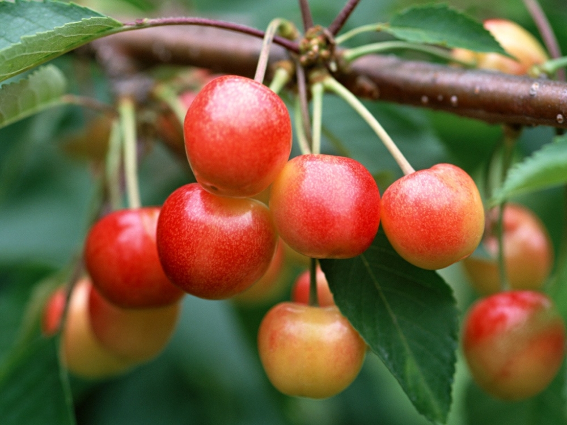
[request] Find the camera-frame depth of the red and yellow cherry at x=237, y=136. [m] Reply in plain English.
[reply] The red and yellow cherry at x=237, y=136 has a depth from the camera of 0.155 m.
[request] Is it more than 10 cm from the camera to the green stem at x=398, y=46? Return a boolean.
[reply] True
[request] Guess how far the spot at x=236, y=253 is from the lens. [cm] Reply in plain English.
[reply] Looking through the camera, the spot at x=236, y=253 is about 16.7 cm away.
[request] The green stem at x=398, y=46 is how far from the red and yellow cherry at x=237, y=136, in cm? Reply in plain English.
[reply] Between the red and yellow cherry at x=237, y=136 and the green stem at x=398, y=46, the distance is 7.1 cm.
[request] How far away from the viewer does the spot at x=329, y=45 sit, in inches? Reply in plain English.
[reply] The range from the camera to the spot at x=329, y=45 is 7.8 in.
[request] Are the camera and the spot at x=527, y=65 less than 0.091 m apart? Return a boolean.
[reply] False
